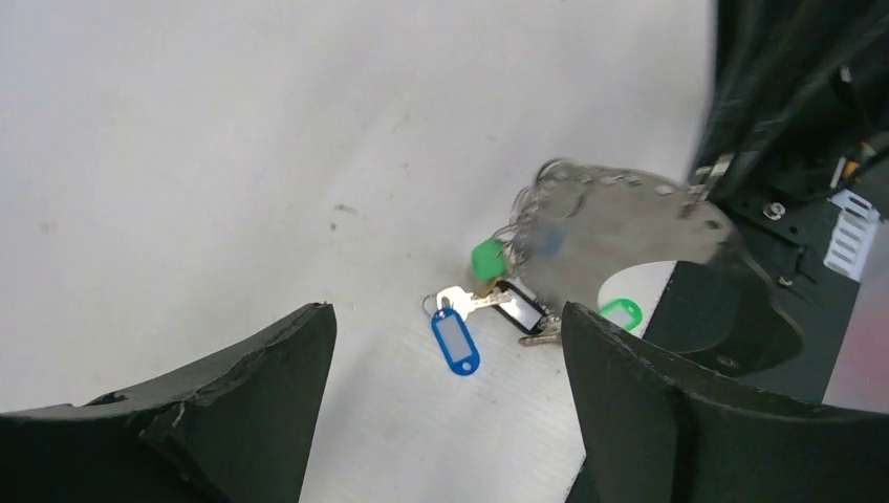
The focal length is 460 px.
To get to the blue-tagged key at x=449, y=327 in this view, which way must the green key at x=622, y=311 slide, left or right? left
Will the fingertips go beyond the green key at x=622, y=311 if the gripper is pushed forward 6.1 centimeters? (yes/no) no
